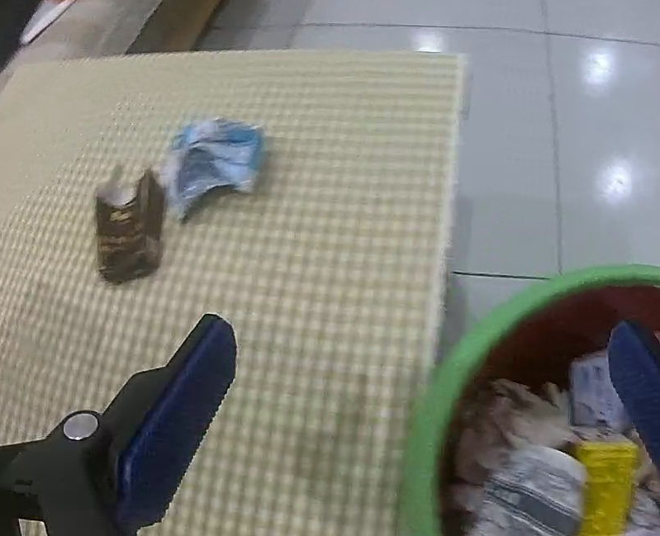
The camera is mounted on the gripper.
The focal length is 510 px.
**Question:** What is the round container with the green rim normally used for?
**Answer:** It is normally used for holding rubbish until it is thrown out.

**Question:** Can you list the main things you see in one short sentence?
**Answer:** I can see a crumpled brown packet, a crumpled blue and white wrapper, a checked surface, a green-rimmed bin with rubbish in it, a tiled floor and my gripper's fingers.

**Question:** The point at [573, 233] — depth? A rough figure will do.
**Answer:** Approximately 0.77 m.

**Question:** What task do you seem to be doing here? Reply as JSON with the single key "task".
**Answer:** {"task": "clearing crumpled litter off a checked surface into a bin"}

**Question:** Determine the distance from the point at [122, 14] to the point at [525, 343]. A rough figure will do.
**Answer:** About 0.76 m.

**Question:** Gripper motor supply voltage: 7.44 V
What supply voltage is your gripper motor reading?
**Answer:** My gripper motor supply reads 7.44 V.

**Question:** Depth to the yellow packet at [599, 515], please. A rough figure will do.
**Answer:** Somewhere near 0.25 m.

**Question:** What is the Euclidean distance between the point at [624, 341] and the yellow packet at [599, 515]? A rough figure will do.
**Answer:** About 0.23 m, straight-line.

